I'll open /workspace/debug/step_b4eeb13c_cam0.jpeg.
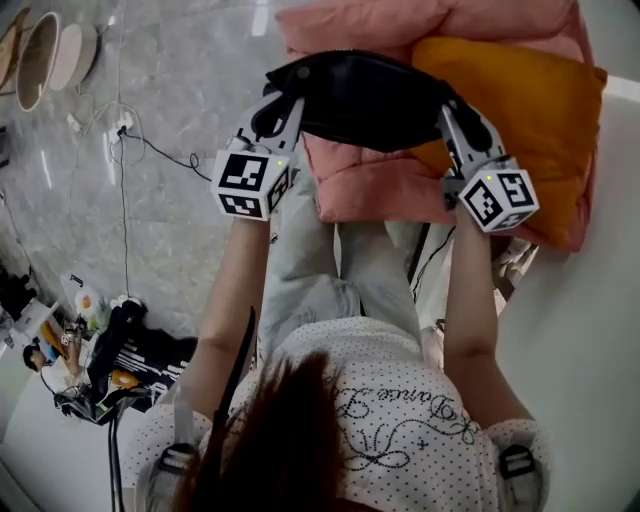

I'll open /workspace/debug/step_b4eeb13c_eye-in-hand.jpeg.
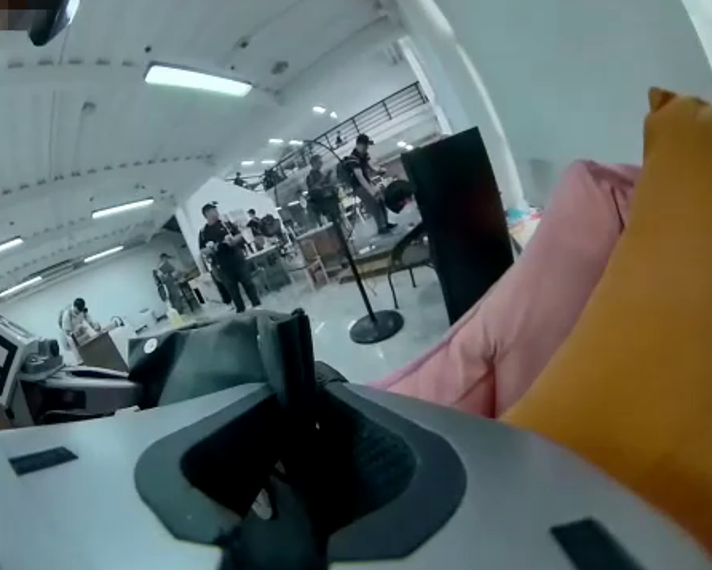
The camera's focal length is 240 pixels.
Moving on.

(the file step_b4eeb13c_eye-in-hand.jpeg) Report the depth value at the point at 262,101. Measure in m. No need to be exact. Approx. 2.5 metres
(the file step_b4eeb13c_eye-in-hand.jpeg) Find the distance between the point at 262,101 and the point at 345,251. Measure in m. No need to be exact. Approx. 2.6 metres
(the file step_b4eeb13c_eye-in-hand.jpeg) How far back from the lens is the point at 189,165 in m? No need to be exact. Approx. 3.3 metres
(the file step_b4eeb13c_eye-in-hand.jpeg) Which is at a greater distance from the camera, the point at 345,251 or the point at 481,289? The point at 345,251
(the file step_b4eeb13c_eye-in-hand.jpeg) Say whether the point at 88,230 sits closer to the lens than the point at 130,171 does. No
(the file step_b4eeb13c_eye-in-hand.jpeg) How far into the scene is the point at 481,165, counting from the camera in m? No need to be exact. Approx. 1.0 metres
